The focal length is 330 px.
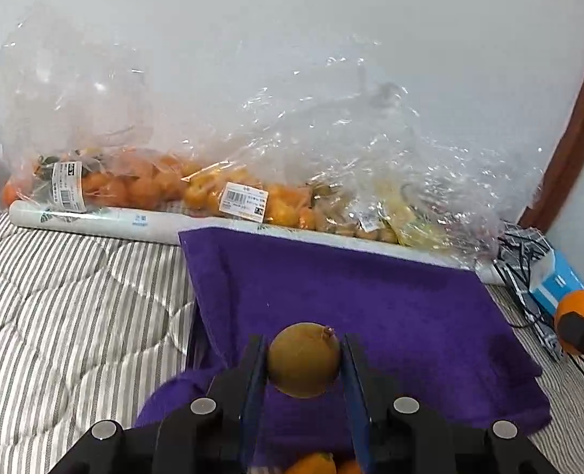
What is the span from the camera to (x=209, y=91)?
38.7 cm

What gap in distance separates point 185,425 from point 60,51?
9.70 inches

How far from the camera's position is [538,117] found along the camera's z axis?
488 millimetres

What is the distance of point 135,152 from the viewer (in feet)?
1.225

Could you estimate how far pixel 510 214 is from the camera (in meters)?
0.631

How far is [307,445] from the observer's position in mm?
171

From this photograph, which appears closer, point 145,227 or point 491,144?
point 145,227

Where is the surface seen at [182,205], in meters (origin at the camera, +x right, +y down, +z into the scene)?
(-0.132, -0.039, 0.386)

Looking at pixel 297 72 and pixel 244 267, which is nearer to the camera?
pixel 244 267

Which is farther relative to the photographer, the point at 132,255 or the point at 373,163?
the point at 373,163

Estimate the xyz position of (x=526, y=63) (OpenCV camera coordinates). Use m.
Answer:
(0.408, -0.319, 0.417)

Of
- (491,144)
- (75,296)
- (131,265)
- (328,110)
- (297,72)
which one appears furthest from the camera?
(491,144)

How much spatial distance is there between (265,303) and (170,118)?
27.1cm

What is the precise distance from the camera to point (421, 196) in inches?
16.97

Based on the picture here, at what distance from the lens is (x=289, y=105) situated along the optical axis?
379 mm

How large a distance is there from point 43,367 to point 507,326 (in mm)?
456

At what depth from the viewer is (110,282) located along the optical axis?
277 millimetres

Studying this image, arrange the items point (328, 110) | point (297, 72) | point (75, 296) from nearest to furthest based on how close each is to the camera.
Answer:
point (75, 296) → point (297, 72) → point (328, 110)

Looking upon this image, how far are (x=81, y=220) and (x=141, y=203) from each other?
7.7 centimetres

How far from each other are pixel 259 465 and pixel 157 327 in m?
0.140

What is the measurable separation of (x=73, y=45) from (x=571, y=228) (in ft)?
2.811

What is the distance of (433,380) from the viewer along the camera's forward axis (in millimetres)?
270

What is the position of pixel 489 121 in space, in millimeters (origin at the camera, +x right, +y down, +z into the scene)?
(343, -210, 482)
